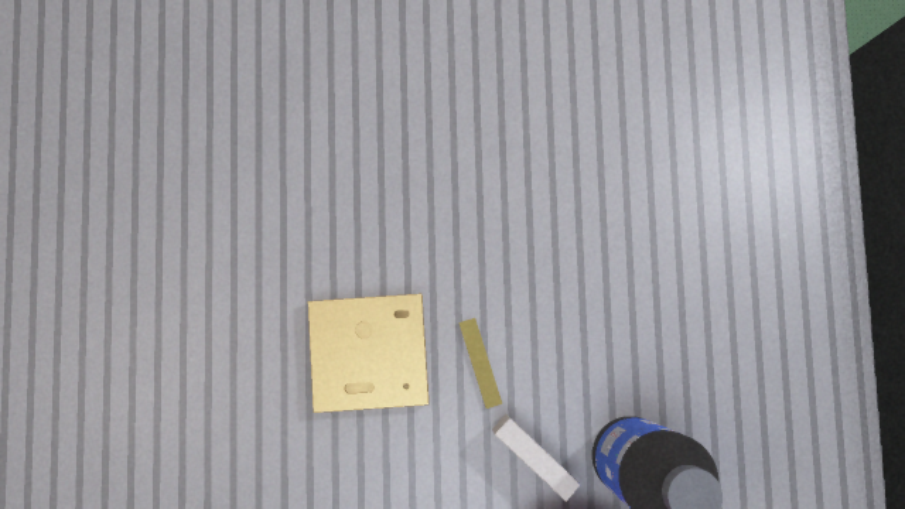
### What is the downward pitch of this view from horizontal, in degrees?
Approximately 84°.

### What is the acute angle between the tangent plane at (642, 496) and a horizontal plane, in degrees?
Approximately 62°.

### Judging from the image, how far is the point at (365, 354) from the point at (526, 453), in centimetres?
Approximately 13.5 centimeters.

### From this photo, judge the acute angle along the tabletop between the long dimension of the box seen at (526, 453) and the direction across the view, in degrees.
Approximately 43°.

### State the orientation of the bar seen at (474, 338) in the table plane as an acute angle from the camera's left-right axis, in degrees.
Approximately 72°.

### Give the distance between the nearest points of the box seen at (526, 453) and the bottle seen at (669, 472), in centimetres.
Approximately 1.6 centimeters.

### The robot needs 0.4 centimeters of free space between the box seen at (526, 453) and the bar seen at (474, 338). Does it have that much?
Yes.

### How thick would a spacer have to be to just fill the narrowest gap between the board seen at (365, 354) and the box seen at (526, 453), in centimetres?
Approximately 5.0 centimeters.

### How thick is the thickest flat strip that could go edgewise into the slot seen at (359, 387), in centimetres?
Approximately 0.8 centimeters.

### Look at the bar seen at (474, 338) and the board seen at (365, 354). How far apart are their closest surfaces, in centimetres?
Approximately 2.6 centimeters.

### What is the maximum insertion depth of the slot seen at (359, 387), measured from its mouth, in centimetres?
Approximately 0.6 centimeters.

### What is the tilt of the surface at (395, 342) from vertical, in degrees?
Approximately 90°.

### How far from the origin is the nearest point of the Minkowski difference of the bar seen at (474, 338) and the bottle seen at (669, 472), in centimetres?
Approximately 7.3 centimeters.

